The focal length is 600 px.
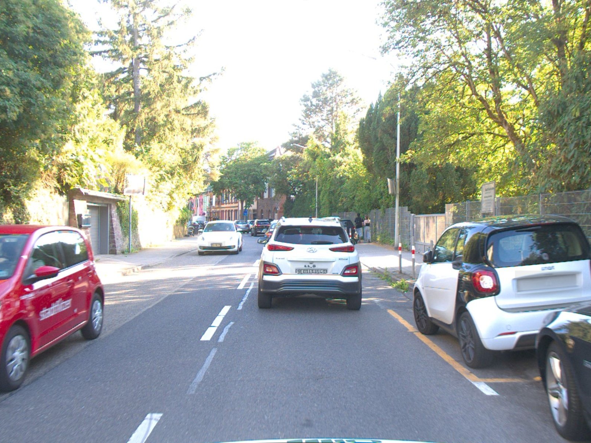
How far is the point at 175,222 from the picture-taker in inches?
1705

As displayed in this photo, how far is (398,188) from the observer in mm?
27481

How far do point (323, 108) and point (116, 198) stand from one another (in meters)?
45.6

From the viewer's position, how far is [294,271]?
31.7ft

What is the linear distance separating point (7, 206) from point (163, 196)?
21716 mm

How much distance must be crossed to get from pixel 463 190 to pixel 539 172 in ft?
46.7

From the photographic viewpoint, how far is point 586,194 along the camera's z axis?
11.4 m

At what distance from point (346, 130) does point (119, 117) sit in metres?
23.0

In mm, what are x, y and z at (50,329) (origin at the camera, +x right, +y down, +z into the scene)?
(-2552, 1077, 6260)

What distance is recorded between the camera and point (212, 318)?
31.1ft

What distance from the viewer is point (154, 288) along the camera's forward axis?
1413cm

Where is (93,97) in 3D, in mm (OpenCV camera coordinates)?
(-5950, -3488, 17629)

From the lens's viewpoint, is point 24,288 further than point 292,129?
No

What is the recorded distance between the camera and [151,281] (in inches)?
617

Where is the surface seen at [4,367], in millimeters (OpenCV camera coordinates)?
(-2619, 1256, 5419)

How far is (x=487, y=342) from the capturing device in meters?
6.14

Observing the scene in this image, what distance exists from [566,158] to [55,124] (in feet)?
34.3

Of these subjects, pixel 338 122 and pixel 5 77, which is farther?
pixel 338 122

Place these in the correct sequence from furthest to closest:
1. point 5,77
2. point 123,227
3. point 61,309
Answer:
point 123,227
point 5,77
point 61,309

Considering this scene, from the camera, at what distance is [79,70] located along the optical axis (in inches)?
534

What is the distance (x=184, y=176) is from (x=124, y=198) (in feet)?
38.2

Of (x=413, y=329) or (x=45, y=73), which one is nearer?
(x=413, y=329)

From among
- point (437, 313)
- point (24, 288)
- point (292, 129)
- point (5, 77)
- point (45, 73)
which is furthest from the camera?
point (292, 129)
